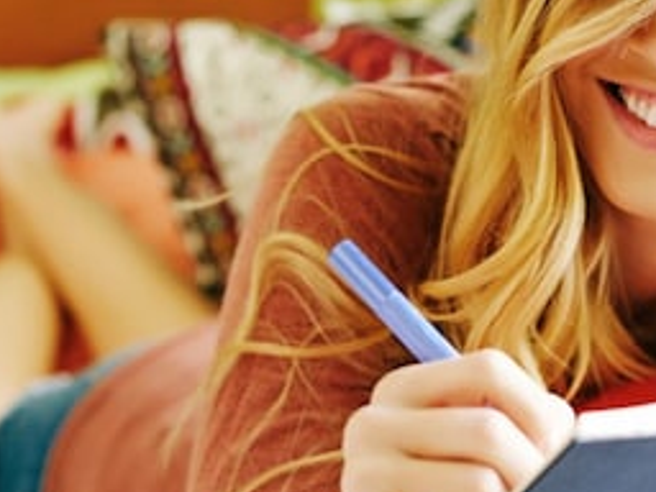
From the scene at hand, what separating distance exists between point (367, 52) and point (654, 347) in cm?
63

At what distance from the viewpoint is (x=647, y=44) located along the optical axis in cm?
72

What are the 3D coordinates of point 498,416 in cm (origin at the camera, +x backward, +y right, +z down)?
(-51, 6, 6)

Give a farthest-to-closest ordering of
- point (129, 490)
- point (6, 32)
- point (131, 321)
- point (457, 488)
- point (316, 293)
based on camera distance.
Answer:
point (6, 32), point (131, 321), point (129, 490), point (316, 293), point (457, 488)

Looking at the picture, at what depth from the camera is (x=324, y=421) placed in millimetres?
725

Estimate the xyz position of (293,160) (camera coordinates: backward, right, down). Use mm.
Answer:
(-814, -20, -49)

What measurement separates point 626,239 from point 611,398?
4.9 inches

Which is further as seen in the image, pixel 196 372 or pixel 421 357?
pixel 196 372

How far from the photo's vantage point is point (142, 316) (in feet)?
4.66

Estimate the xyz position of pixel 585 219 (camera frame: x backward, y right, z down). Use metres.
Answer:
(-0.82, 0.15, -0.02)

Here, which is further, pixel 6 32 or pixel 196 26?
pixel 6 32

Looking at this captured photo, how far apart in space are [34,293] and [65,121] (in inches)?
10.3

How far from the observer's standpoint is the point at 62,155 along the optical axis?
1604mm

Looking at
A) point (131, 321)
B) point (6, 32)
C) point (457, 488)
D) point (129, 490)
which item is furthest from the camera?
point (6, 32)

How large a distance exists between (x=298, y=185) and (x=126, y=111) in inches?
30.5

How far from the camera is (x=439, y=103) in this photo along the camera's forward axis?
881 millimetres

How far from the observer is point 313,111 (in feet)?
2.71

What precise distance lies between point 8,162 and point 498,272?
36.1 inches

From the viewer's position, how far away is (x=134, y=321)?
1.42m

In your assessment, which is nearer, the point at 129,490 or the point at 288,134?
the point at 288,134

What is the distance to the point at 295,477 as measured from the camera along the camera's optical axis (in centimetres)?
70

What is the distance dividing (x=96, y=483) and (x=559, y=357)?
1.49 ft

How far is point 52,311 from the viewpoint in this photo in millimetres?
1466
